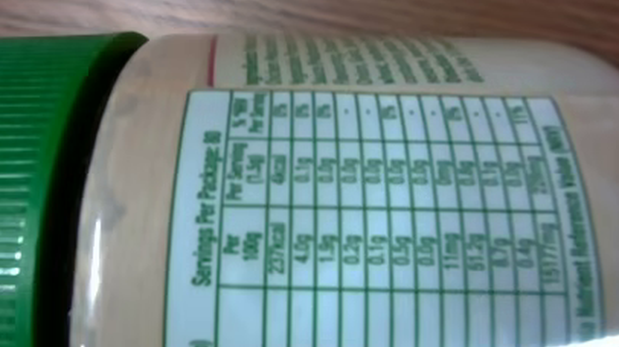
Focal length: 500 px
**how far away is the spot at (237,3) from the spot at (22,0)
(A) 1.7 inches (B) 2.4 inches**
(B)

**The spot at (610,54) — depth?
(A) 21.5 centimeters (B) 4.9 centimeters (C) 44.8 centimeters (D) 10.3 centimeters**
(D)

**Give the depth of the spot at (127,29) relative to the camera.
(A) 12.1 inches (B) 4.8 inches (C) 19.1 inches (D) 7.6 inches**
(B)

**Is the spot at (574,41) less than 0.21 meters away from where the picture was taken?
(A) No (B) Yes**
(B)

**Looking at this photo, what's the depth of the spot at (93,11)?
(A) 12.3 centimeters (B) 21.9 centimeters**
(A)

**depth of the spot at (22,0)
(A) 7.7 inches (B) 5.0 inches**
(B)

